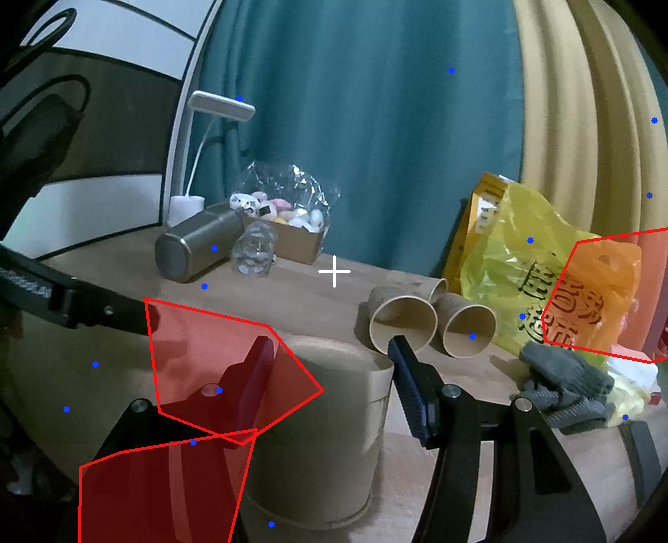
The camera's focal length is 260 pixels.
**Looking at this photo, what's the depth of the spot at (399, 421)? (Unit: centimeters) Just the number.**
18

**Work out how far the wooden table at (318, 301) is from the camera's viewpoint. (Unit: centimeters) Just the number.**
36

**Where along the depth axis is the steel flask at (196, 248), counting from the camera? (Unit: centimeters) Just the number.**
31

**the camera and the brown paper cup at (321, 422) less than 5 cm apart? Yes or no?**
No

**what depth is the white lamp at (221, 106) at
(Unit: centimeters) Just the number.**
42

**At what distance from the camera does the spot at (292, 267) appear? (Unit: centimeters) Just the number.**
47

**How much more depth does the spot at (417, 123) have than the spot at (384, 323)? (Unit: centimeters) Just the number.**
14

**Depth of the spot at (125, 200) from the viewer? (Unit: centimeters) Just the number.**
41

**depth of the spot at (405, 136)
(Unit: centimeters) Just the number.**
49

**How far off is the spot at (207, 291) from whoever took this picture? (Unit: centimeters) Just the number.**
31

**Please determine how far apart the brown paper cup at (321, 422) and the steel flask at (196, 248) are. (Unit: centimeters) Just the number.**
30

